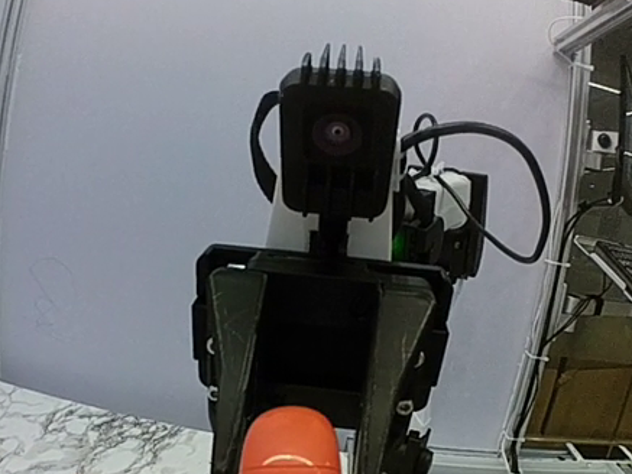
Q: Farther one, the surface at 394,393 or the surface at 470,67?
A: surface at 470,67
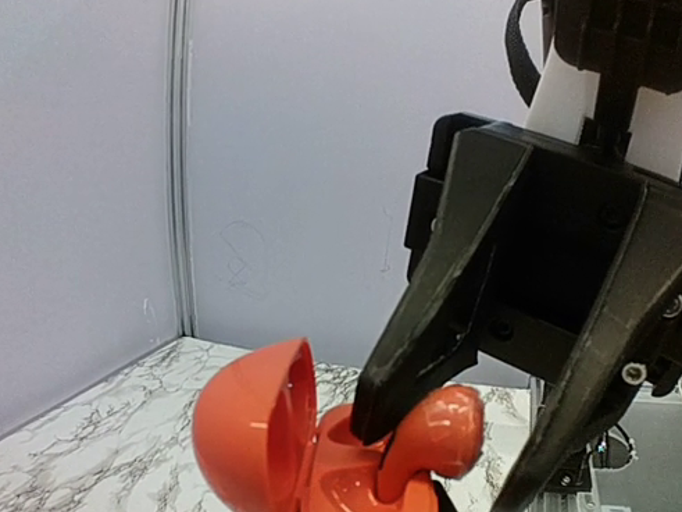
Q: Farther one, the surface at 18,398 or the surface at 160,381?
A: surface at 160,381
